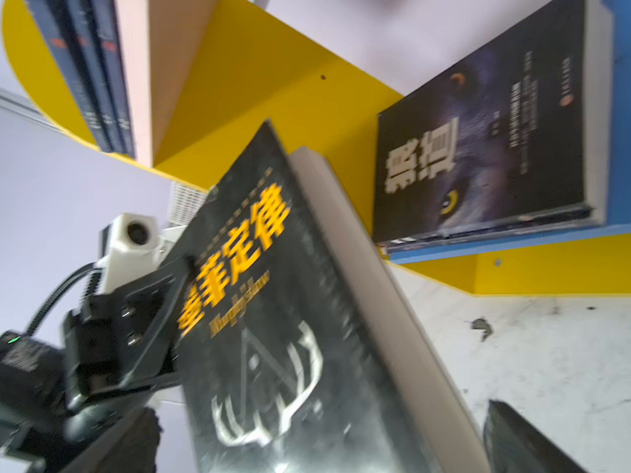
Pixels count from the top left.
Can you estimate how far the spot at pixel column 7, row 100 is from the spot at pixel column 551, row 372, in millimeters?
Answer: 1046
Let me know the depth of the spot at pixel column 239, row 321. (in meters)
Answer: 0.188
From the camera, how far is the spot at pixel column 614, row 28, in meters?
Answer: 0.224
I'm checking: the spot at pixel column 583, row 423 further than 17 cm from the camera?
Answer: yes
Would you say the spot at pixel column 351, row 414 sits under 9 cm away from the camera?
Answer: no
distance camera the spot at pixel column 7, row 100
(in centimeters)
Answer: 72.3
